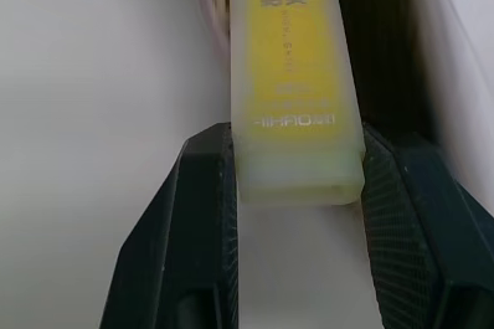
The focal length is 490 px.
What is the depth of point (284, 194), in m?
0.088
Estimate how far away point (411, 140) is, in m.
0.080
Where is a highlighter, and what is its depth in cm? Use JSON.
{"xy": [297, 127], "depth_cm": 9.1}
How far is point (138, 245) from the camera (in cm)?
6.6
